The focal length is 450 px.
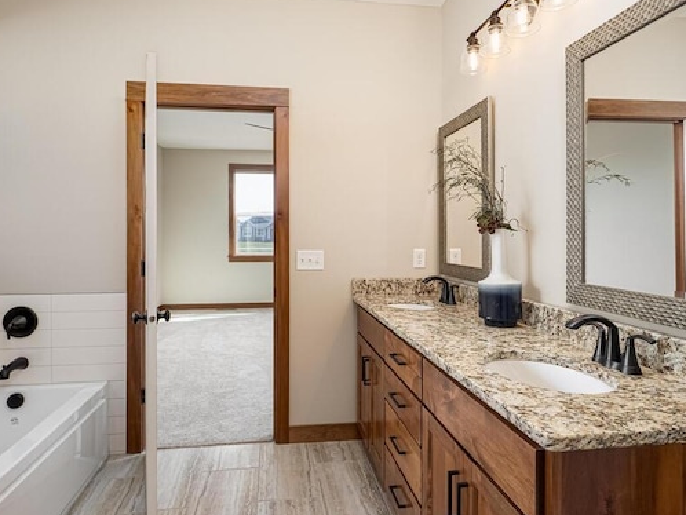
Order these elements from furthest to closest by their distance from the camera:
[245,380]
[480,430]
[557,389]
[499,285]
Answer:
1. [245,380]
2. [499,285]
3. [557,389]
4. [480,430]

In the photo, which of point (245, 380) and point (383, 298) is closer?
point (383, 298)

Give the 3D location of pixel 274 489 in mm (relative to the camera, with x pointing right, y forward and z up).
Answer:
(-340, 2269, -1147)

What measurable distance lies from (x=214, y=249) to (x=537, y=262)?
233 inches

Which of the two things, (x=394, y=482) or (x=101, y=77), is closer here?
(x=394, y=482)

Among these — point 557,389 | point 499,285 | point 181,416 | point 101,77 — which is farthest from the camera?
point 181,416

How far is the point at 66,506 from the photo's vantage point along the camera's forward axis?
2.06 metres

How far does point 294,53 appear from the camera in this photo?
8.76ft

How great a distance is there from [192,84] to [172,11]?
0.45 meters

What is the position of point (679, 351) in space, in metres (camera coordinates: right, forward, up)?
(0.87, 1.19, -0.24)

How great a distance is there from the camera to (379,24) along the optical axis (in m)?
2.75

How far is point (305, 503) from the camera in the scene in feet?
7.06

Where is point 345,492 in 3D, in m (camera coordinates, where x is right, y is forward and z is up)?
(0.01, 2.25, -1.14)

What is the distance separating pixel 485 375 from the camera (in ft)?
3.98

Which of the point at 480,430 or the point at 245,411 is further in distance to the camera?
the point at 245,411

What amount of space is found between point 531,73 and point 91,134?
91.9 inches

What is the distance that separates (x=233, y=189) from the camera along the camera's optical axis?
23.2 ft

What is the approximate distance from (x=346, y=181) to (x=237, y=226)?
4715mm

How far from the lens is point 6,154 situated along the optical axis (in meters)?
2.45

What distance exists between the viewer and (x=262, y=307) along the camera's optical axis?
23.8 ft

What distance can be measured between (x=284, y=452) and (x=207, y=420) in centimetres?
69

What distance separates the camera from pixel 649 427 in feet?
2.93

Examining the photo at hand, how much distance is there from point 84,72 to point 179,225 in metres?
4.59
